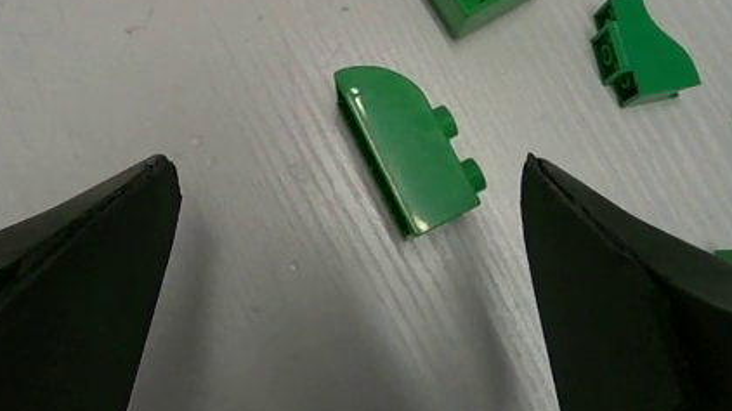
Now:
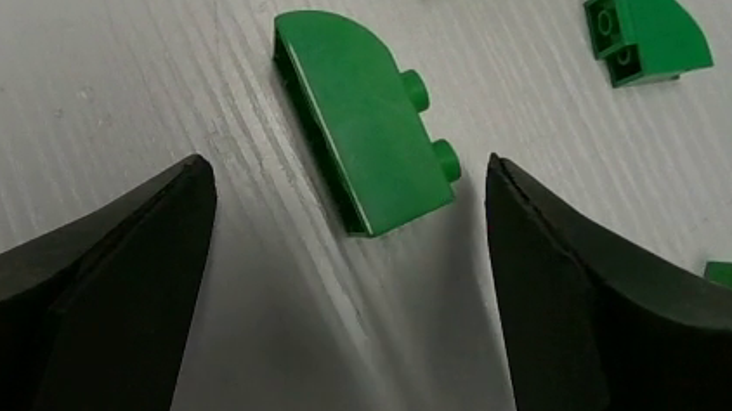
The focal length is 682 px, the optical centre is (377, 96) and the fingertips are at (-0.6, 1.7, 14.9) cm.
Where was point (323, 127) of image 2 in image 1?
[376, 154]
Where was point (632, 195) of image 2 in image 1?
[643, 197]
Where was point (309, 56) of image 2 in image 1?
[362, 100]
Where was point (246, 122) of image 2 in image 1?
[319, 155]
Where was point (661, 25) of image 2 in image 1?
[653, 53]
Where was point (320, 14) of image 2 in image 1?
[367, 68]
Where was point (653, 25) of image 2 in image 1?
[645, 54]
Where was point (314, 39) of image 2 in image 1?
[365, 87]
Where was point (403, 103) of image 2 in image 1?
[435, 132]
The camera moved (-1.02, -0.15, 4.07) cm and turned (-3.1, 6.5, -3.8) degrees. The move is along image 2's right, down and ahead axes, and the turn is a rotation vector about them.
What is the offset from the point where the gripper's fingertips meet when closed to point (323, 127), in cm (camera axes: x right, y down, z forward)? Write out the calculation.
Match in image 1: (376, 154)
Lens distortion: small
Corrected for the turn = (376, 154) rotated by (3.1, -6.5, 3.8) degrees = (296, 114)
Disparity in x = 296 - 323 = -27 px
Pixels from centre = 296 - 377 = -81 px
Depth = (focal length · move right - pixels from centre · move ahead) / disparity = (682 · (-1.02) - (-81) · 4.07) / (-27) = (-695.64 - (-329.67)) / (-27) = -365.97 / (-27) = 13.6 cm
Right of the camera = (x - centre x) · depth / focal length = (323 - 377) · 13.6 / 682 = -1.1 cm
Down from the camera = (y - centre y) · depth / focal length = (127 - 96) · 13.6 / 682 = 0.6 cm
Offset = (right, down, depth) - fingertips = (-1.1, 0.6, 13.6) - (-0.6, 1.7, 14.9) = (-0.5, -1.1, -1.3) cm
Is that point where the fingertips would close? maybe
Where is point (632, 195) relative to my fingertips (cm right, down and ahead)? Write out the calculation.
Match in image 1: (643, 197)
Lens distortion: small
Corrected for the turn = (643, 197) rotated by (3.1, -6.5, 3.8) degrees = (550, 171)
Disparity in x = 550 - 632 = -82 px
Pixels from centre = 550 - 377 = 173 px
Depth = (focal length · move right - pixels from centre · move ahead) / disparity = (682 · (-1.02) - 173 · 4.07) / (-82) = (-695.64 - 704.11) / (-82) = -1399.75 / (-82) = 17.1 cm
Right of the camera = (x - centre x) · depth / focal length = (632 - 377) · 17.1 / 682 = 6.4 cm
Down from the camera = (y - centre y) · depth / focal length = (195 - 96) · 17.1 / 682 = 2.5 cm
Offset = (right, down, depth) - fingertips = (6.4, 2.5, 17.1) - (-0.6, 1.7, 14.9) = (7.0, 0.8, 2.2) cm
Is that point where the fingertips would close? no
